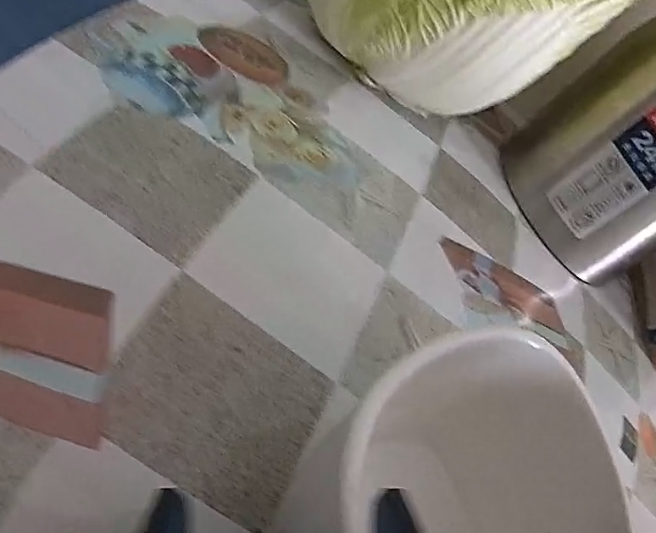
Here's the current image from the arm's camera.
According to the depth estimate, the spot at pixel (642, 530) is 24.3cm from the camera.
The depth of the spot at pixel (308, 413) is 16.9cm.
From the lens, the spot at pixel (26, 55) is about 18.9cm away.
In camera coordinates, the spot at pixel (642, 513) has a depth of 25.0cm.
